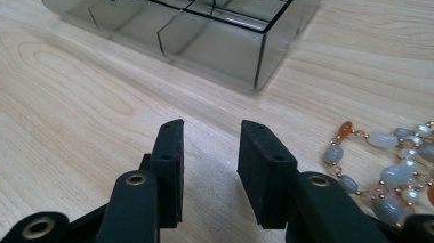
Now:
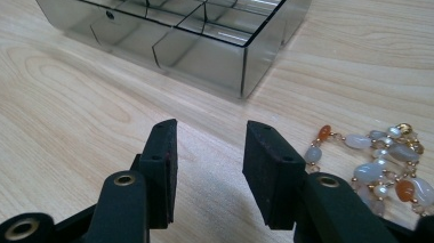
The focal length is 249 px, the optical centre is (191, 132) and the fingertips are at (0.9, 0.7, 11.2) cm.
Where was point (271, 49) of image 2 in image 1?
[286, 38]
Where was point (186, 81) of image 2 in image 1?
[193, 71]
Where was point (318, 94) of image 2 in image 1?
[336, 87]
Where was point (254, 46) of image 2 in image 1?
[272, 32]
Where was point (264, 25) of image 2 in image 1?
[284, 9]
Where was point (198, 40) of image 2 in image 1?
[207, 25]
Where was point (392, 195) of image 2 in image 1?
[422, 199]
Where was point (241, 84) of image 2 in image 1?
[256, 75]
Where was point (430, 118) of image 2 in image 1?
out of view
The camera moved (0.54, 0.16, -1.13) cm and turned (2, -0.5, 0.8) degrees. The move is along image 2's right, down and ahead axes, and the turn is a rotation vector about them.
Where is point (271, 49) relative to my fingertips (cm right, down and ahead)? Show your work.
Same point in image 1: (286, 38)
Lens distortion: small
Corrected for the turn = (286, 38) rotated by (-2, 0.5, -0.8) degrees = (286, 46)
Shift in x = 286 - 271 = 15 px
Pixels from centre = 286 - 191 = 95 px
Depth = (focal length × move right - pixels from centre × move ahead) / shift = (249 × 0.54 - 95 × (-1.13)) / 15 = (134.46 - (-107.35)) / 15 = 241.81 / 15 = 16.1 cm
Right of the camera = (x - centre x) × depth / focal length = (271 - 191) × 16.1 / 249 = 5.2 cm
Down from the camera = (y - centre y) × depth / focal length = (49 - 132) × 16.1 / 249 = -5.4 cm
From the fingertips = (right, down, depth) - fingertips = (5.2, -5.4, 16.1) - (0.9, 0.7, 11.2) = (4.3, -6.1, 4.9) cm
Between the fingers? no
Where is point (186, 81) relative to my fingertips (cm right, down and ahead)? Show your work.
Same point in image 1: (193, 71)
Lens distortion: small
Corrected for the turn = (193, 71) rotated by (-2, 0.5, -0.8) degrees = (194, 80)
Shift in x = 194 - 186 = 8 px, too small to triangulate
Depth ≈ 16.9 cm
Right of the camera = (x - centre x) × depth / focal length = (186 - 191) × 16.9 / 249 = -0.3 cm
Down from the camera = (y - centre y) × depth / focal length = (81 - 132) × 16.9 / 249 = -3.5 cm
From the fingertips = (right, down, depth) - fingertips = (-0.3, -3.5, 16.9) - (0.9, 0.7, 11.2) = (-1.2, -4.2, 5.7) cm
Between the fingers? no
